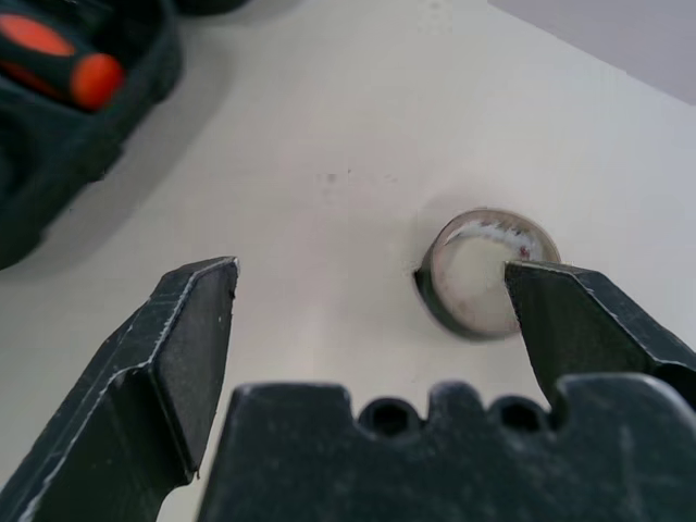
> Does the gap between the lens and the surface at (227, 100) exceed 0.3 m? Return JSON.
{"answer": false}
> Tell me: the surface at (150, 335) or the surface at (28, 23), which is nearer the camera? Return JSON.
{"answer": "surface at (150, 335)"}
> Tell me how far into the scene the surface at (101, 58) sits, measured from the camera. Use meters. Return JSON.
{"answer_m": 0.172}
